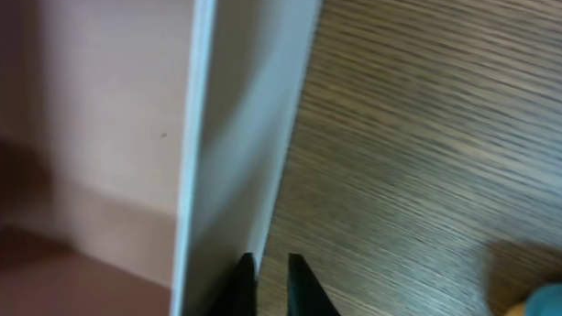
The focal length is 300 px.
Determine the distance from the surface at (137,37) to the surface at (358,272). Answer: 161 mm
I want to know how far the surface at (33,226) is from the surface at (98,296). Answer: 80 mm
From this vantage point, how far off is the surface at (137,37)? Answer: 143 mm
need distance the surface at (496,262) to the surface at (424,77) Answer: 88 mm
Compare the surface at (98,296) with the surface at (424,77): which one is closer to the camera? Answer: The surface at (424,77)
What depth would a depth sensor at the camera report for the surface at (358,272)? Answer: 150 mm
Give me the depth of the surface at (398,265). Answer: 144 mm
